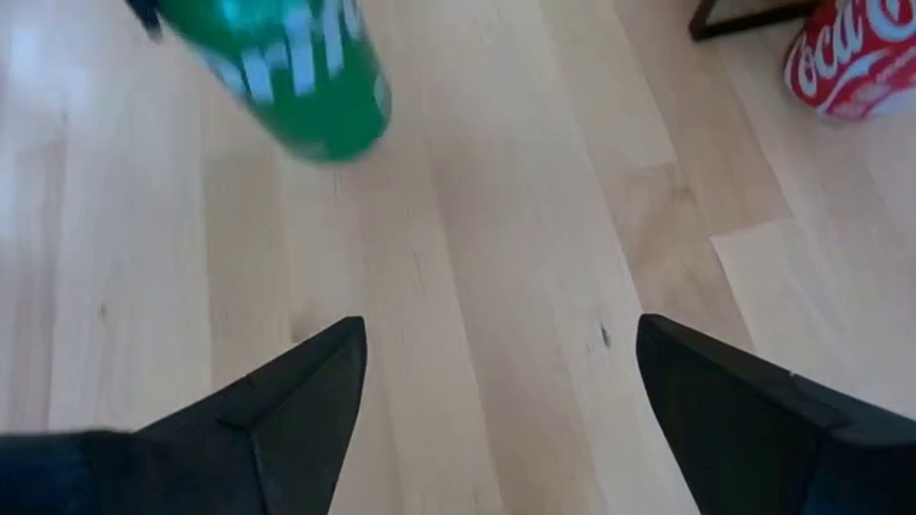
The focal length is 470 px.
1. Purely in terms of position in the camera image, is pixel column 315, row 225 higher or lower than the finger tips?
higher
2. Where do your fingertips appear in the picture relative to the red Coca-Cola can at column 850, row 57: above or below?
below
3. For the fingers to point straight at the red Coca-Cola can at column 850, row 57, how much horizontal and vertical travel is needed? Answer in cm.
right by 18.4 centimeters, up by 6.8 centimeters
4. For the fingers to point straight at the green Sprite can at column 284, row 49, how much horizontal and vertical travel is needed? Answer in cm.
left by 7.0 centimeters, up by 6.7 centimeters
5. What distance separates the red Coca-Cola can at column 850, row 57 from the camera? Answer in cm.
22.8 centimeters
